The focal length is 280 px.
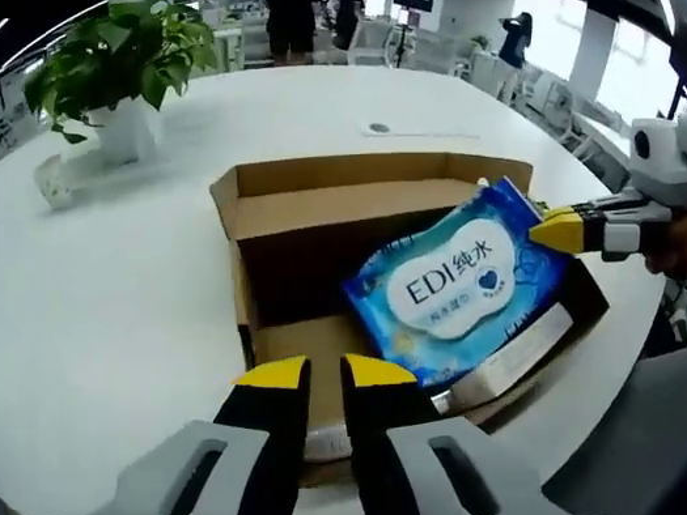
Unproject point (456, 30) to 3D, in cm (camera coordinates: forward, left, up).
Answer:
(428.0, -266.7, 501.3)

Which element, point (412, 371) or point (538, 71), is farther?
point (538, 71)

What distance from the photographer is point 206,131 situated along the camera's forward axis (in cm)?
45.0

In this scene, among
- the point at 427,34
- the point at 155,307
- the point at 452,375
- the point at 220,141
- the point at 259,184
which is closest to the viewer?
the point at 452,375

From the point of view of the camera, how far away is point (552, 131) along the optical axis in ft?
10.294

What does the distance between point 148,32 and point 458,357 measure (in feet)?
1.799

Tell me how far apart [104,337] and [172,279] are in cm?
10.4

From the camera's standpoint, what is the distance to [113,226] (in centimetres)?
28.1

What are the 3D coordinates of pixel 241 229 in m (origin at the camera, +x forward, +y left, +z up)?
(0.190, 0.073, 0.020)

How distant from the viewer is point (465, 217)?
20.2 centimetres

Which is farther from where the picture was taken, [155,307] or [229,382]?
[155,307]

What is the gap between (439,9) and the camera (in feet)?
13.952

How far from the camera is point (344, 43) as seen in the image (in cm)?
211.2

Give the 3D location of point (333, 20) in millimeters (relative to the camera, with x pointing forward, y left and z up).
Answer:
(2228, 74, 2611)

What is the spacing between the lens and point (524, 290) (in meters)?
0.174

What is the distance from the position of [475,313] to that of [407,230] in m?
0.085

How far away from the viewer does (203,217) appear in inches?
12.12

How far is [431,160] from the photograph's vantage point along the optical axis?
1.197 feet

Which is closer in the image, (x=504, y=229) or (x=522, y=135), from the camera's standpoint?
(x=504, y=229)

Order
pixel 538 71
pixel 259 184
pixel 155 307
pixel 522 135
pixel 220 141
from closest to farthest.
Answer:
pixel 155 307 < pixel 259 184 < pixel 220 141 < pixel 522 135 < pixel 538 71

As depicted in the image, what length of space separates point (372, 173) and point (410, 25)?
3867 mm

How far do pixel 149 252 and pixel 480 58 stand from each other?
14.450 ft

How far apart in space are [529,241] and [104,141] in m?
0.621
